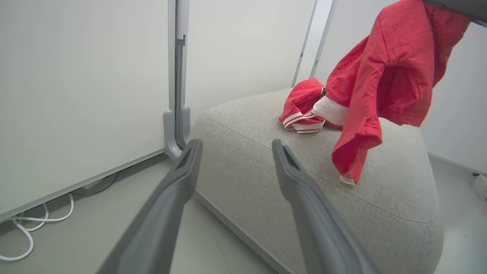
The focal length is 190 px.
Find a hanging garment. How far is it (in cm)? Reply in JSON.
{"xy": [384, 76], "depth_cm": 22.6}
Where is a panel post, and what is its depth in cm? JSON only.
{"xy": [177, 114], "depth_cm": 74.1}
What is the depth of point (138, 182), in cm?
67.0
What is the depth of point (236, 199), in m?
0.415
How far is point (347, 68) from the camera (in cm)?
27.5
